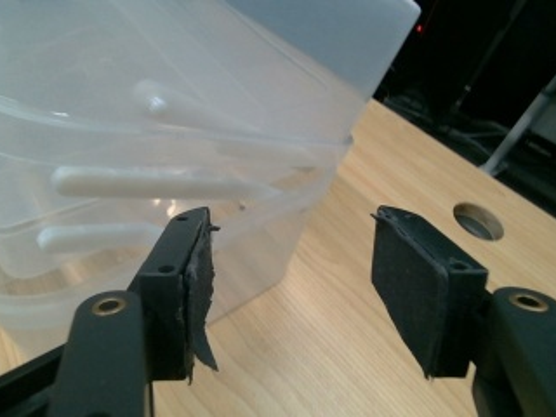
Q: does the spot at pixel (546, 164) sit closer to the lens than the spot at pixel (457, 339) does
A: no
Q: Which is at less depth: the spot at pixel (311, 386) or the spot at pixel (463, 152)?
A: spot at pixel (311, 386)
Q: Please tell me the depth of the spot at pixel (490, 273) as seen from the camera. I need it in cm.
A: 32.4
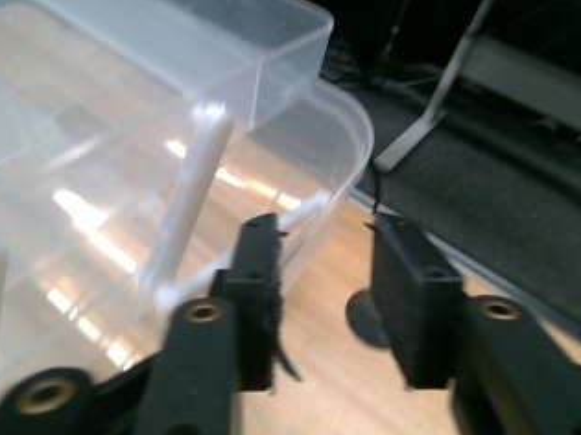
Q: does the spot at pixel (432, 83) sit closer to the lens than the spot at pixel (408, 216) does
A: no
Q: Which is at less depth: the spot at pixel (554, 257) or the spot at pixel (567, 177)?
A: spot at pixel (554, 257)
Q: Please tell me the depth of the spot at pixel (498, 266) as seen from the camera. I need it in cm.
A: 121.4
